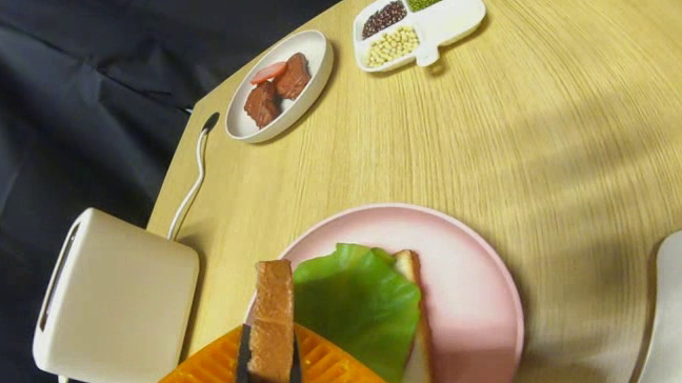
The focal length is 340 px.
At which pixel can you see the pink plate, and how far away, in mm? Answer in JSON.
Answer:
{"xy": [481, 290], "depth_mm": 172}

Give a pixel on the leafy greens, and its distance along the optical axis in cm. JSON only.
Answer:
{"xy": [357, 305], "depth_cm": 19.5}

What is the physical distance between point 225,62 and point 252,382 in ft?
3.059

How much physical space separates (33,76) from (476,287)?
1.231 meters

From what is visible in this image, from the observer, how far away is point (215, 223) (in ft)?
1.382

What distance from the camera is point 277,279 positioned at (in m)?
0.141

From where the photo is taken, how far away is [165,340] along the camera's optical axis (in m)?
0.299

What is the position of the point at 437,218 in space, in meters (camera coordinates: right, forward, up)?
(0.057, 0.196, -0.018)

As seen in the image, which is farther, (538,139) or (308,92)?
(308,92)

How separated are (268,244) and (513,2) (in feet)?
1.221

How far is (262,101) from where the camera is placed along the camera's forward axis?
43.4 cm

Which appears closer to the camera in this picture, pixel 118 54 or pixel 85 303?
pixel 85 303

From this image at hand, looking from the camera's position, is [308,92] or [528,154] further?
[308,92]

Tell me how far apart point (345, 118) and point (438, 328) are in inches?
9.82

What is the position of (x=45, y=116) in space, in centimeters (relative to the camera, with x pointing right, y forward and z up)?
(-88.3, 74.5, 27.2)

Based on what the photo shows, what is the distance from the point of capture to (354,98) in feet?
1.170

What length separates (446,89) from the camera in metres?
0.274

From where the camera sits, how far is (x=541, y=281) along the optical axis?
164 millimetres

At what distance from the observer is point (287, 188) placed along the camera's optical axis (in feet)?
1.169

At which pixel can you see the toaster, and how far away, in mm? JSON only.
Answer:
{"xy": [119, 307], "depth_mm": 270}

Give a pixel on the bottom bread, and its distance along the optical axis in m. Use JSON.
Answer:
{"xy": [418, 354], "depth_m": 0.165}
